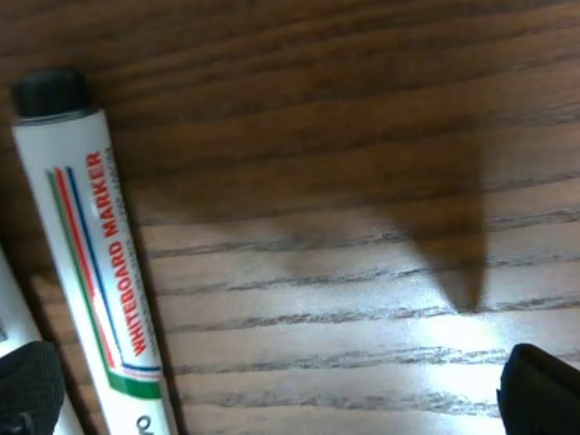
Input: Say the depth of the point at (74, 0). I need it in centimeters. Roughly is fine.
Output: approximately 9 cm
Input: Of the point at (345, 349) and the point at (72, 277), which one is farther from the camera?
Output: the point at (345, 349)
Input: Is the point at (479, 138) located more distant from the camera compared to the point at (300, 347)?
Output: no
